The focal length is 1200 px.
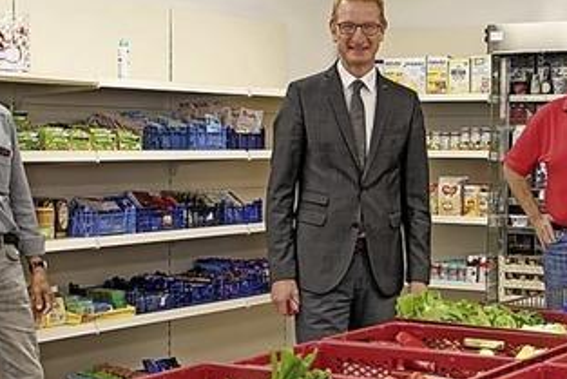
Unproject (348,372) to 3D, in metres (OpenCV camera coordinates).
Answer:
(0.17, 0.48, 3.15)

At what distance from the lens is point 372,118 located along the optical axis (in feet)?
13.5

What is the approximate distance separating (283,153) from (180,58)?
278 cm

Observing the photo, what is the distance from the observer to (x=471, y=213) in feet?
23.9

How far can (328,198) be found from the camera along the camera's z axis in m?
4.08

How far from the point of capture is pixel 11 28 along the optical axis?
5456mm

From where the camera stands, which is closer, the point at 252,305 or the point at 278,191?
the point at 278,191

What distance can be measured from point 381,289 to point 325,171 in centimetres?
45

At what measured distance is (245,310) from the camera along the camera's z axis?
760 cm

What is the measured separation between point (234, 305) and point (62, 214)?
1360mm

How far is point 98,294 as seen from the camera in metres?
6.07

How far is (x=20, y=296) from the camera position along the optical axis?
16.2ft

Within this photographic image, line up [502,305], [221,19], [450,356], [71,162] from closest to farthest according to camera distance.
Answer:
1. [450,356]
2. [502,305]
3. [71,162]
4. [221,19]

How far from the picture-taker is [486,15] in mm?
7855

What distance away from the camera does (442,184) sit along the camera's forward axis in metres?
7.40

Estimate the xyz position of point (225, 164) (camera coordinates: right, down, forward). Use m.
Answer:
(-0.35, -0.15, 7.48)

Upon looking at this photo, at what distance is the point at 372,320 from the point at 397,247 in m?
0.27

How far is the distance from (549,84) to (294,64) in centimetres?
197

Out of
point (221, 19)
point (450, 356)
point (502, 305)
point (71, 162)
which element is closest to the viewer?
point (450, 356)

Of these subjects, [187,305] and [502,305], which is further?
[187,305]

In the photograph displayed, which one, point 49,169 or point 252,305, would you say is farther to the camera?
point 252,305

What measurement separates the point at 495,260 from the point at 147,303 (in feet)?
6.76

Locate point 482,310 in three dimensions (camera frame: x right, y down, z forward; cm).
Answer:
(63, 38, 374)
